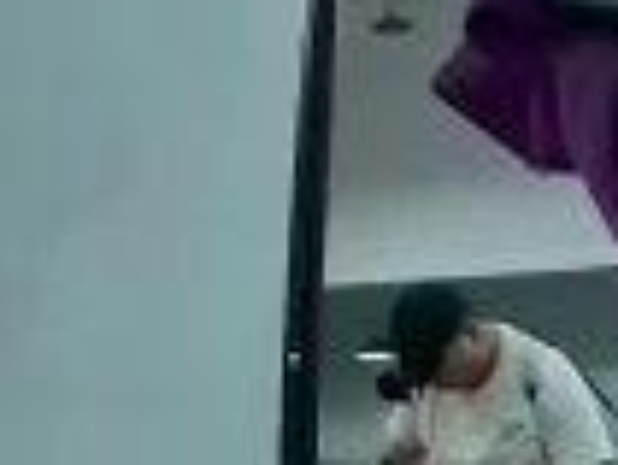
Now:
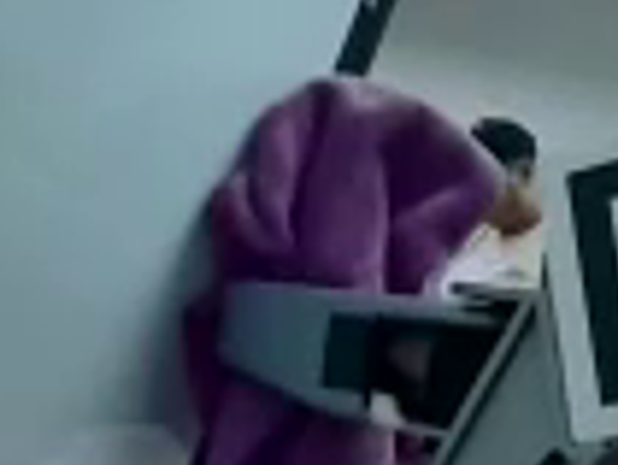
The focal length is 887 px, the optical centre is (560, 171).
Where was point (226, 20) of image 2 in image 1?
out of view
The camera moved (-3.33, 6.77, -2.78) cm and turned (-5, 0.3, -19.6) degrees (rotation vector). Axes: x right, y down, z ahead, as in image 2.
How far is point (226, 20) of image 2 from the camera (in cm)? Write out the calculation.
In image 1: out of view, so can't triangulate
Depth ≈ 24.7 cm
